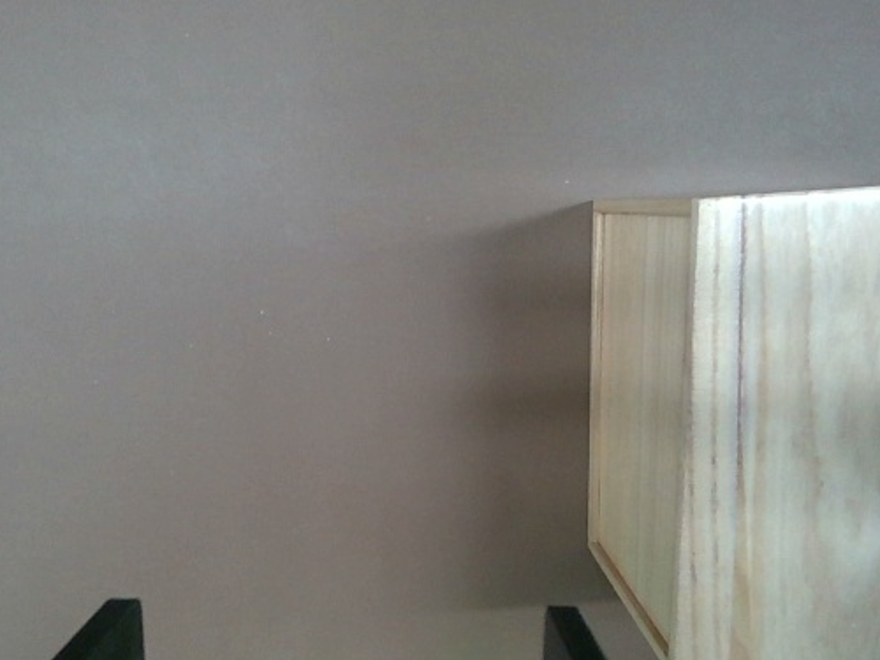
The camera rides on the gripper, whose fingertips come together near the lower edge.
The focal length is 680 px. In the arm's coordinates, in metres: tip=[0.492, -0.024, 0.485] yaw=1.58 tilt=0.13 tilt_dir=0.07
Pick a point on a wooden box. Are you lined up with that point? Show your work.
Wooden box: pixel (766, 402)
Where the gripper would land: (372, 342)
Gap right in the picture ~ 0.262 m
Gap up in the picture ~ -0.012 m
Picture right, in the arm's axes = (cos(yaw), sin(yaw)) = (cos(1.58), sin(1.58)) = (-0.009, 1.000)
Picture up, in the arm's axes = (-sin(yaw), cos(yaw)) = (-1.000, -0.009)
Move = gap right * picture right + gap up * picture up = 0.262 * (-0.009, 1.000) + (-0.012) * (-1.000, -0.009) = (0.010, 0.262) m
Goal = tip + move = (0.492, -0.024) + (0.010, 0.262) = (0.502, 0.238) m
Length of the move = sqrt(0.010**2 + 0.262**2) = 0.262 m
Lined up (within 0.02 m)? 0.262 >= 0.02, so no
